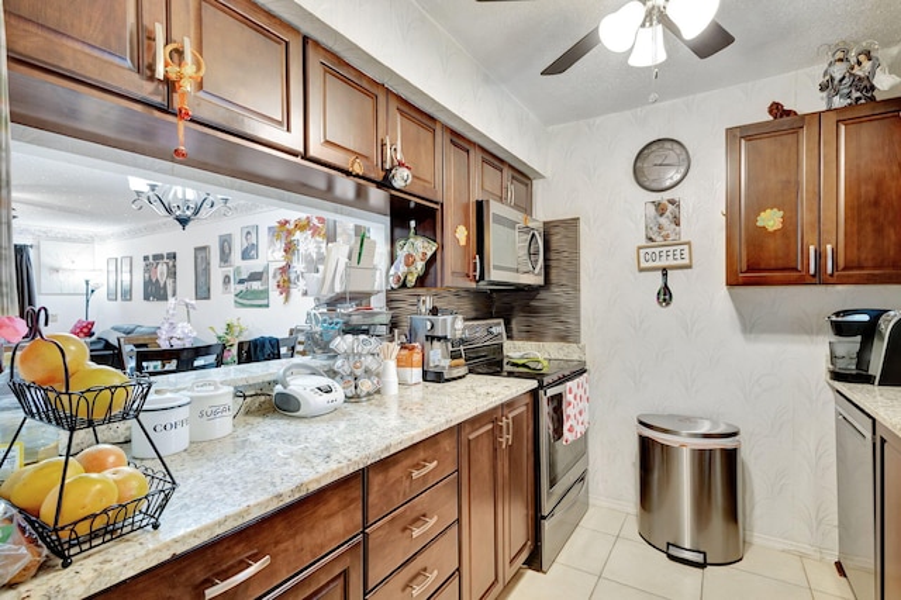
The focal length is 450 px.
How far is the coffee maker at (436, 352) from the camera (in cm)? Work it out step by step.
Endpoints: (439, 314), (439, 382)
Real size ≈ 31.9 cm
Apparent size = 382 − 314 = 68 px
Depth = focal length × real size / apparent size = 450 × 31.9 / 68 = 211.1 cm
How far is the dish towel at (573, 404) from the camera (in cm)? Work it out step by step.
Endpoints: (576, 377), (575, 440)
Real size ≈ 35.2 cm
Apparent size = √((576 − 575)² + (440 − 377)²) = 63 px
Depth = focal length × real size / apparent size = 450 × 35.2 / 63 = 251.4 cm
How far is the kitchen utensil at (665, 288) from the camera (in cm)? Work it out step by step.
Endpoints: (664, 268), (664, 308)
Real size ≈ 23.2 cm
Apparent size = 308 − 268 = 40 px
Depth = focal length × real size / apparent size = 450 × 23.2 / 40 = 261.0 cm
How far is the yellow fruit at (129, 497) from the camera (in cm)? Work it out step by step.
Endpoints: (119, 466), (131, 517)
Real size ≈ 8.9 cm
Apparent size = √((131 − 119)² + (517 − 466)²) = 52 px
Depth = focal length × real size / apparent size = 450 × 8.9 / 52 = 77.0 cm
